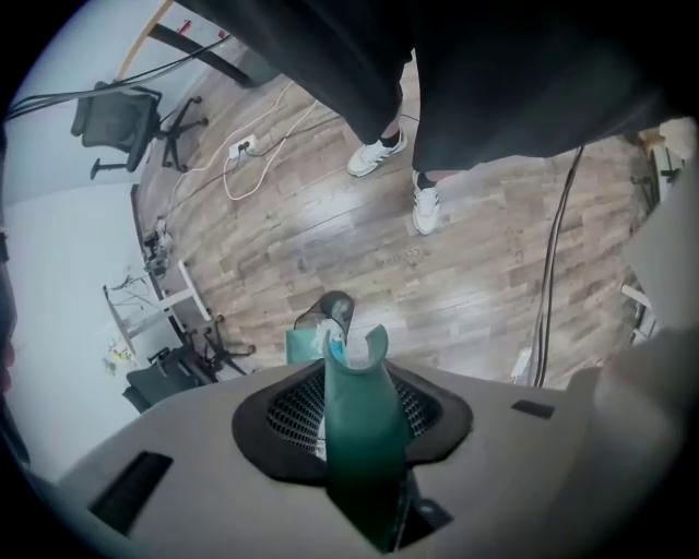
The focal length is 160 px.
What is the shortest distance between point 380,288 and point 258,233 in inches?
29.26

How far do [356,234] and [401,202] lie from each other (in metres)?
0.244

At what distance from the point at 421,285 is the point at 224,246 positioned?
1.223 metres

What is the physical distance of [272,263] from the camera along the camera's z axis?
0.892 m

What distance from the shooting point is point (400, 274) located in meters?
0.759

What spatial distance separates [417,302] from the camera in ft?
2.573

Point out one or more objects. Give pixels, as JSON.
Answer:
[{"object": "teal grip", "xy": [360, 438]}]

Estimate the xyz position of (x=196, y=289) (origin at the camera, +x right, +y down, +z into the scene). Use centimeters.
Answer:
(-140.4, 10.8, 118.2)

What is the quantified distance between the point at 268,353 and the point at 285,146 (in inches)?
55.43

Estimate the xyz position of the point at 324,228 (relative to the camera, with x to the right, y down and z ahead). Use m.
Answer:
(-0.119, -0.238, 0.768)

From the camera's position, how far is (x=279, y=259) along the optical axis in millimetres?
873

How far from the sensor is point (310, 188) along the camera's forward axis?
720 mm

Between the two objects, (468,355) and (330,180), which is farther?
(468,355)

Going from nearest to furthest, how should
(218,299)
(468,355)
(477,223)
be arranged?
(477,223) → (468,355) → (218,299)

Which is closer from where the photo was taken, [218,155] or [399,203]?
[399,203]

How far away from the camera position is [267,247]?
2.843 feet

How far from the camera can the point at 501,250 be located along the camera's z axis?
61.1 cm

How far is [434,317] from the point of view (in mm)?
789
